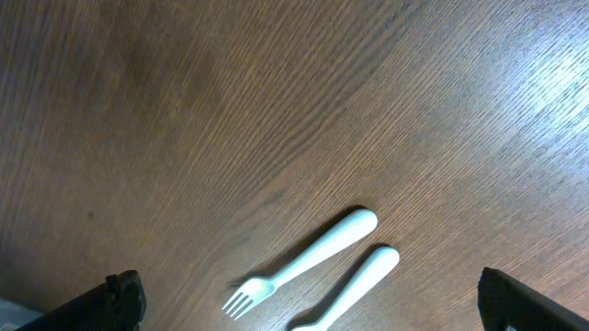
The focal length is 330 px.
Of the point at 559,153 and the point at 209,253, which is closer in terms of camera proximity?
the point at 559,153

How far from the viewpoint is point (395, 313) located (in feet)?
0.961

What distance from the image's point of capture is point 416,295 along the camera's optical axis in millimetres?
281

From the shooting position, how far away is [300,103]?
21.5 centimetres

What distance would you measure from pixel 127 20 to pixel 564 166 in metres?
0.299

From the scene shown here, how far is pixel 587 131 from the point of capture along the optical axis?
8.10 inches

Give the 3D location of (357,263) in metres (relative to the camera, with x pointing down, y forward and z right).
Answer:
(0.081, 0.270, 0.053)

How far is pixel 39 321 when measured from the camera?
0.219ft

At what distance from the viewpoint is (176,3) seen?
0.640 feet

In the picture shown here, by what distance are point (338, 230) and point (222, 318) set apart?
6.14 inches

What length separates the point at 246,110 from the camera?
8.66 inches

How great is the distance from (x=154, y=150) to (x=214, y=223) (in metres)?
0.073

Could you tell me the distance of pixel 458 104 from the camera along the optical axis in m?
0.206

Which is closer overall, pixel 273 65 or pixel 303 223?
pixel 273 65

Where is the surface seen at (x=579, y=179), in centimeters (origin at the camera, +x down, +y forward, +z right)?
(0.9, 22.0, 19.7)

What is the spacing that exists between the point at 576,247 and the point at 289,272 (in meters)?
0.223

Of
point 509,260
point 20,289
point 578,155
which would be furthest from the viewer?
point 20,289

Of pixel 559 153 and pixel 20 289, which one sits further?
pixel 20 289

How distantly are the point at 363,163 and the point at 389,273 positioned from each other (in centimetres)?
10.6

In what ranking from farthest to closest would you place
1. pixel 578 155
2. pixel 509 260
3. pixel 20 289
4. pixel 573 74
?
pixel 20 289 > pixel 509 260 > pixel 578 155 > pixel 573 74

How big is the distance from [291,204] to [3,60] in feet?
0.709

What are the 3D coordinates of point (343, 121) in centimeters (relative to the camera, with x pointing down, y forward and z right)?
(-2.9, 21.8, 3.3)

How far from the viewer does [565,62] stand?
0.189m
